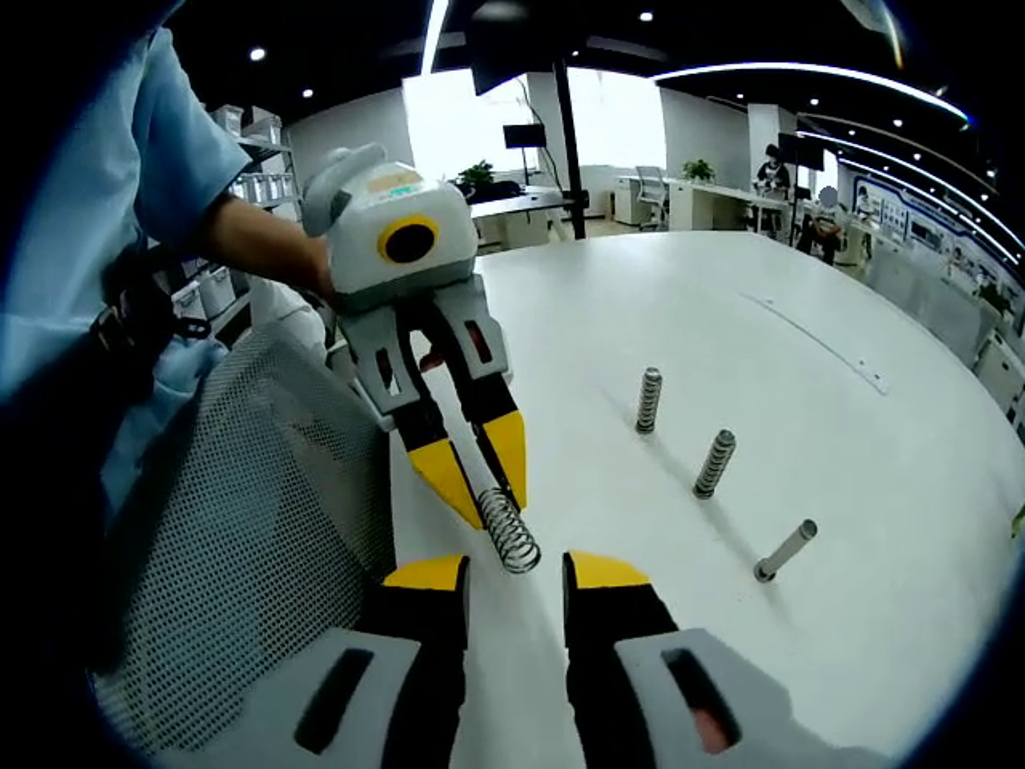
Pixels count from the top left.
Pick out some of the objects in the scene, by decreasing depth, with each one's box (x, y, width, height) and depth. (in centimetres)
office chair: [636, 167, 33, 64]; 335.7 cm
black monitor: [503, 123, 43, 26]; 327.7 cm
green potted plant: [682, 159, 34, 24]; 299.2 cm
white desk: [669, 179, 122, 53]; 289.8 cm
white desk: [471, 186, 98, 64]; 258.8 cm
green potted plant: [458, 160, 37, 27]; 255.2 cm

